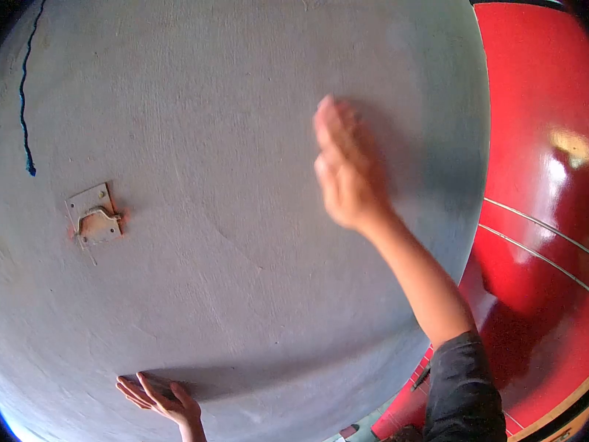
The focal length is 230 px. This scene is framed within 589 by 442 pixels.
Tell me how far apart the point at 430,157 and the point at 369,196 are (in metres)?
0.231

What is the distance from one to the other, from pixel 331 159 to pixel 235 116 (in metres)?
0.123

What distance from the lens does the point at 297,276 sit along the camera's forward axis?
32.9 centimetres

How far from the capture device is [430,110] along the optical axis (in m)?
0.339

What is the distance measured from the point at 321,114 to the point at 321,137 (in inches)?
1.12

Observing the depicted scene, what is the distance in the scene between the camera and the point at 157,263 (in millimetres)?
227

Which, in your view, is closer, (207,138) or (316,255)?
(207,138)

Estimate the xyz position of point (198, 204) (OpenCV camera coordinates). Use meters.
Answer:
(-0.105, -0.018, 0.231)

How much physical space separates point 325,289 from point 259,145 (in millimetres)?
253

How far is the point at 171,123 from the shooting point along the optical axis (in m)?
0.187

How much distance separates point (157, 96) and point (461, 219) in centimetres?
73.5

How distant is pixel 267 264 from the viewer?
29.9 centimetres

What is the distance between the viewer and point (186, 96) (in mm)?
184

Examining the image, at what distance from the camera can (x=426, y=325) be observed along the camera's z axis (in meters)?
0.283

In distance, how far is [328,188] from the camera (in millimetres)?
282

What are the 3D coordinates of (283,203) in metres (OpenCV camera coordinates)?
(-0.014, -0.021, 0.278)

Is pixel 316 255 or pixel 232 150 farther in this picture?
pixel 316 255

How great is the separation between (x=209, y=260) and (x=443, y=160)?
0.490 m

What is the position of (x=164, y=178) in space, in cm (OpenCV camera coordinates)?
(-13.4, -4.5, 20.4)

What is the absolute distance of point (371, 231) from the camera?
289mm
